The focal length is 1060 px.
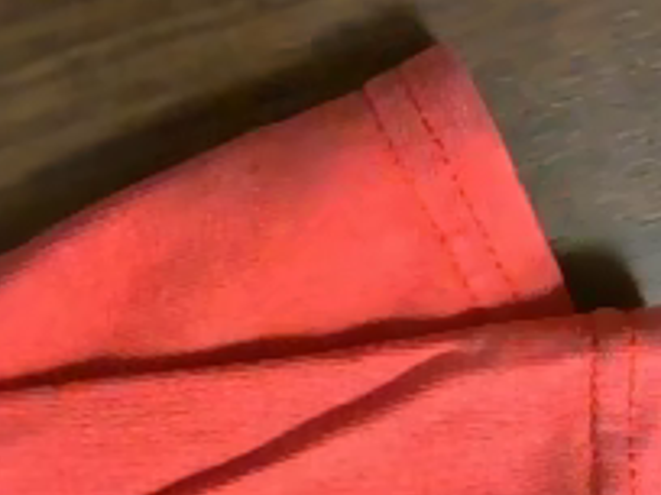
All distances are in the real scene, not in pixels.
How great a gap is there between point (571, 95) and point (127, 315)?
0.078 metres

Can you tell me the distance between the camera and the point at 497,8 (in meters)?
0.163

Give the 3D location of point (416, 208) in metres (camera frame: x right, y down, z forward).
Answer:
(0.014, -0.006, 0.162)

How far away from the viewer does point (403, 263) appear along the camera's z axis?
0.166 meters

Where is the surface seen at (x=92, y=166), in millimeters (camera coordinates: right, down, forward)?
(-36, -12, 169)

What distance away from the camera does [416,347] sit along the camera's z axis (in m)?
0.166

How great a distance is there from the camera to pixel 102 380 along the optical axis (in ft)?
0.554

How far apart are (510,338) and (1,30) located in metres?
0.090

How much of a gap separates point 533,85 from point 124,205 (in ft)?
0.215

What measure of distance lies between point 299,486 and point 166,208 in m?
0.050

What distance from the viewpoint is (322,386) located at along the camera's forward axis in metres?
0.168

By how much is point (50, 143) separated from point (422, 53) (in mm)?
59

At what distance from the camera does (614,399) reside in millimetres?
165

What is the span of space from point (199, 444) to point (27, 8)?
0.072 m

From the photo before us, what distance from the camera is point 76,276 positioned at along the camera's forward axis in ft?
0.541

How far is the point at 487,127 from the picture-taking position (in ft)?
0.519

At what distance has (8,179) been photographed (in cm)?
16.9

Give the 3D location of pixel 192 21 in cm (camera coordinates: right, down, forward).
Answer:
(-2.0, -3.4, 16.4)
